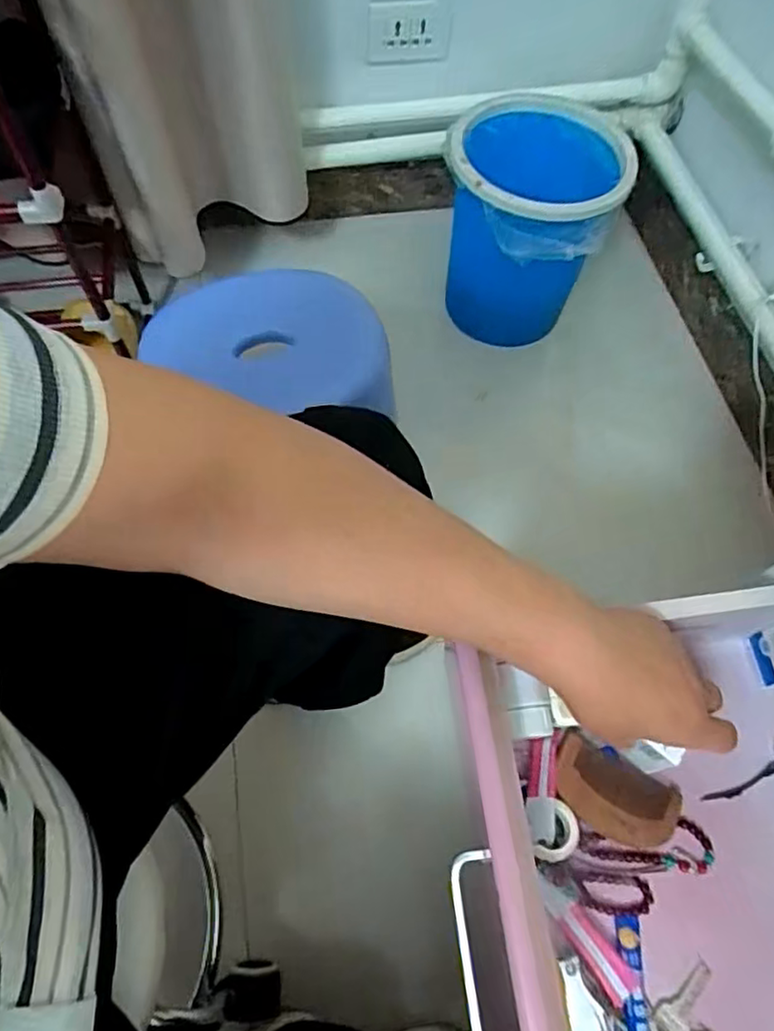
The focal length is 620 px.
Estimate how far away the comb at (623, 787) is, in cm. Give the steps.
Opposite edges: (555, 763), (675, 831)
Physical size ~ 9.3 cm
Size in pixels = sqrt((675 - 555)**2 + (831 - 763)**2) = 138 px
Distance = focal length * physical size / size in pixels = 620 * 9.3 / 138 = 41.8 cm
